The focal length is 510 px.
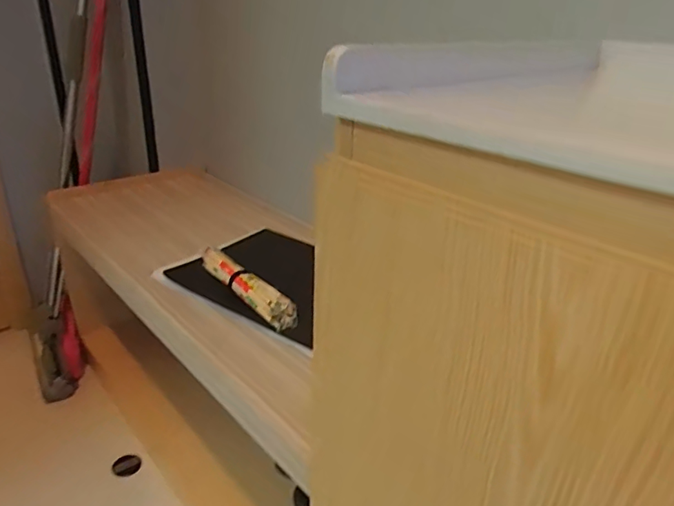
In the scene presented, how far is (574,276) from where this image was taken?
24.7 centimetres

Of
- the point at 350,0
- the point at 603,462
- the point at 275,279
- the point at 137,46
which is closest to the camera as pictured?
the point at 603,462

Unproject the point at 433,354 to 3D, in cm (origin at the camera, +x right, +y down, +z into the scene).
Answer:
(6.2, 6.5, 32.8)

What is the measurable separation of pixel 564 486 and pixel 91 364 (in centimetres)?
151.0

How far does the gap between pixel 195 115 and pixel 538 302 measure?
1369mm

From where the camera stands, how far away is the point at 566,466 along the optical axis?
0.28 meters

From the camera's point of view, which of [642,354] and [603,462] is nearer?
[642,354]

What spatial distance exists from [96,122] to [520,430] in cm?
137.6

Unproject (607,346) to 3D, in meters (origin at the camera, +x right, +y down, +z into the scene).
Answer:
(0.129, 0.044, 0.244)

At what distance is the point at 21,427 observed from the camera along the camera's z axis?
4.295 ft

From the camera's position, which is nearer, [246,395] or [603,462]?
[603,462]

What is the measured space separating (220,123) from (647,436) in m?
1.48

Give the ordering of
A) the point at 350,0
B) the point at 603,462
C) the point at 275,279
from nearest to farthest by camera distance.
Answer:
the point at 603,462 < the point at 275,279 < the point at 350,0

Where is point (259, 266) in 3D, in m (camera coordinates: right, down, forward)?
(-0.163, 0.028, 1.081)

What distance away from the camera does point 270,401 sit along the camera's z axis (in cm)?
76.2

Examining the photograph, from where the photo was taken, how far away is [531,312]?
26.9 centimetres

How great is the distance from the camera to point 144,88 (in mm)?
1285

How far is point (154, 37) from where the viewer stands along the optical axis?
1266 millimetres

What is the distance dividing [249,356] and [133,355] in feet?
2.78

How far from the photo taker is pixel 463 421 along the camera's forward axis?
32.8 cm

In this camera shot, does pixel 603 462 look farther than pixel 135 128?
No

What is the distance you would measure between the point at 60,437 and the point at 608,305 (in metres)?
1.49

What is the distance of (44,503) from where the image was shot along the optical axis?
1.37m
